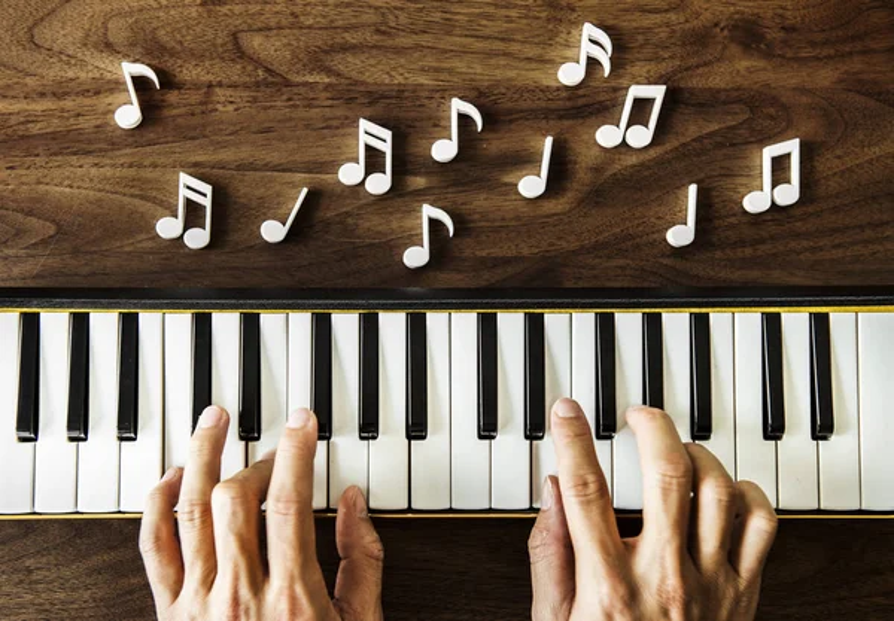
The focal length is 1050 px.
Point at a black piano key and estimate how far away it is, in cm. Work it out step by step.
Location: (772, 377)
Edges: (771, 313), (774, 438)
Apparent size = √((774 - 771)² + (438 - 313)²) = 125 px
True size ≈ 5.7 cm
Distance from the camera = focal length · true size / apparent size = 1050 · 5.7 / 125 = 47.9 cm
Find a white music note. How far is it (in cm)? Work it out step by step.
Location: (768, 179)
Edges: (760, 212), (796, 139)
Apparent size = √((796 - 760)² + (212 - 139)²) = 81 px
True size ≈ 3.7 cm
Distance from the camera = focal length · true size / apparent size = 1050 · 3.7 / 81 = 48.0 cm
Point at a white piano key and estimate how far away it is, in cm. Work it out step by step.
Location: (467, 419)
Edges: (461, 313), (471, 510)
Apparent size = √((471 - 461)² + (510 - 313)²) = 197 px
True size ≈ 9.0 cm
Distance from the camera = focal length · true size / apparent size = 1050 · 9.0 / 197 = 48.0 cm
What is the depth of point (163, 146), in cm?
47.7
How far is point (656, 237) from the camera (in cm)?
48.1
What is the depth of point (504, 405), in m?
0.482
